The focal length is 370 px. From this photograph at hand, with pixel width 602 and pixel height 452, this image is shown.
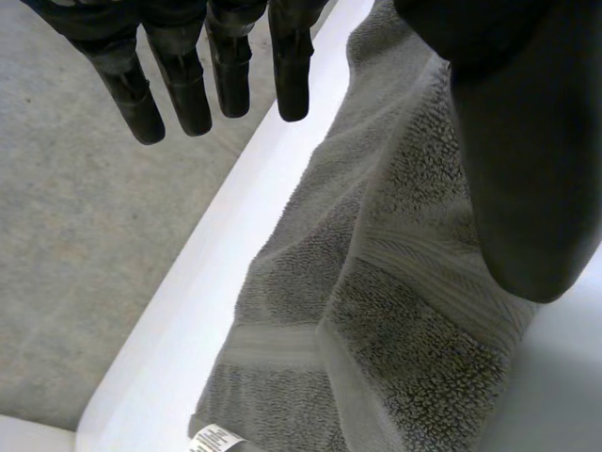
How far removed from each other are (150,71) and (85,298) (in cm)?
40.2

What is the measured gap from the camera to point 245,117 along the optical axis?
72.9cm

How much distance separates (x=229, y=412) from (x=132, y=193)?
0.475 metres

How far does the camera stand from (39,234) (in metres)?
0.575

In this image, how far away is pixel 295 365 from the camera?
25.2 cm

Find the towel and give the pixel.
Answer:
(395,311)

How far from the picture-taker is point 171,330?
53.3cm

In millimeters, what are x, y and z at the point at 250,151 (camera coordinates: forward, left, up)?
(695, 96, 147)

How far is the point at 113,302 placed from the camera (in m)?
0.637

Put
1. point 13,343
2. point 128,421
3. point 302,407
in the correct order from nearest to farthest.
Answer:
point 302,407 → point 128,421 → point 13,343

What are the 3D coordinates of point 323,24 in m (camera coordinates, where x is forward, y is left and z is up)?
(0.792, -0.046, 0.443)

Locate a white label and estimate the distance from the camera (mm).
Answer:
(215,437), 254 mm

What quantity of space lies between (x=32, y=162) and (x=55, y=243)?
12.9 cm

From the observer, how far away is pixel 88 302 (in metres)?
0.618

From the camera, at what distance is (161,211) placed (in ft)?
2.178

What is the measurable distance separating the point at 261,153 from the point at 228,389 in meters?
0.433

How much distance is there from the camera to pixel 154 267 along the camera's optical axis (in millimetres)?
666

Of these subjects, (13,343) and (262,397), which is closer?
(262,397)

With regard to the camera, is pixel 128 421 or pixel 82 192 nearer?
pixel 128 421
